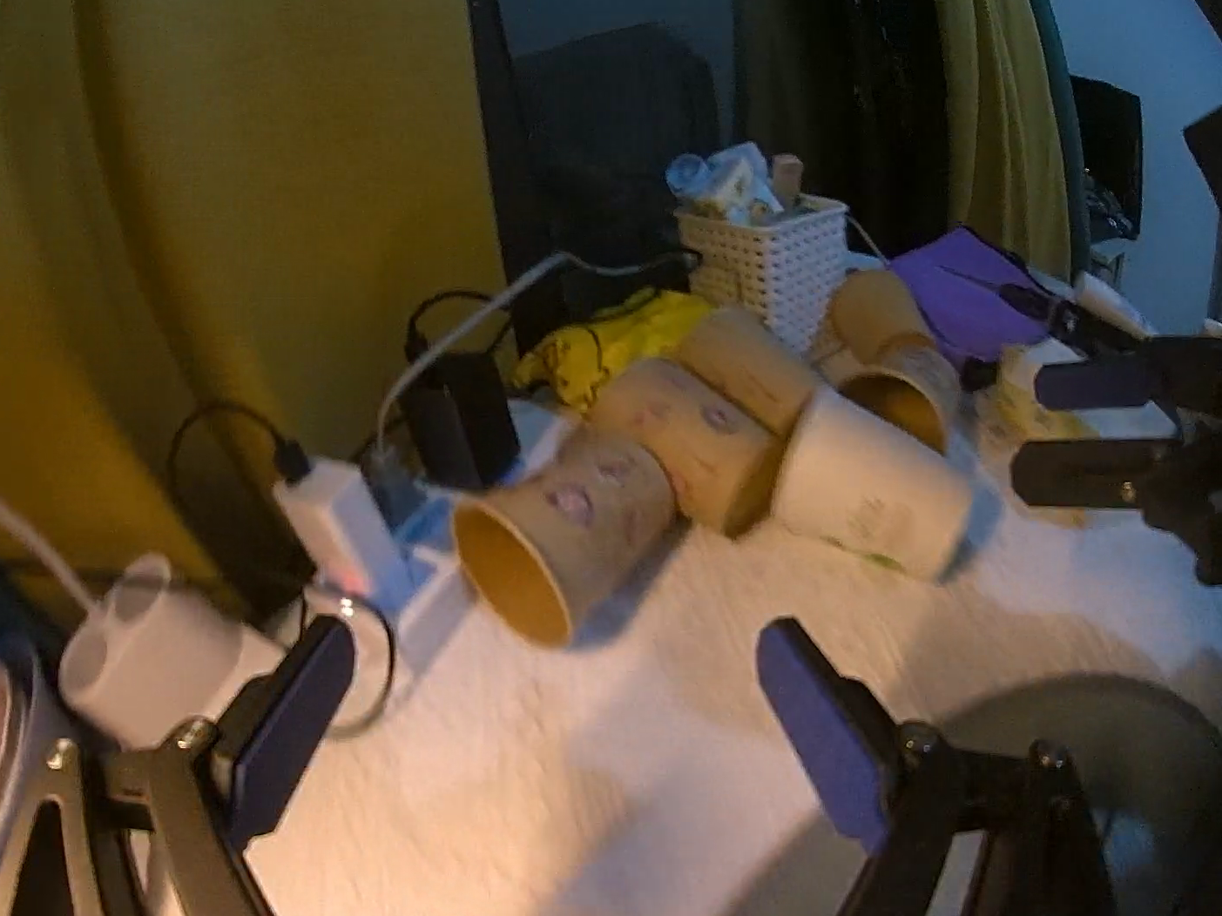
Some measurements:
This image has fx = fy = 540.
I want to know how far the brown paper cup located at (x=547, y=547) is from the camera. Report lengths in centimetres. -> 18.3 cm.
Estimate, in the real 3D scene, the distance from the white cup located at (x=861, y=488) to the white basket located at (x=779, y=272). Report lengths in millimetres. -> 177 mm.
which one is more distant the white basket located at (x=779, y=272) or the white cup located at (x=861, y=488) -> The white basket.
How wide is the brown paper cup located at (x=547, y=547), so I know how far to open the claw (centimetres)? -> 5.6 cm.
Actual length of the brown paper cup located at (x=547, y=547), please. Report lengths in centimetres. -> 9.4 cm.
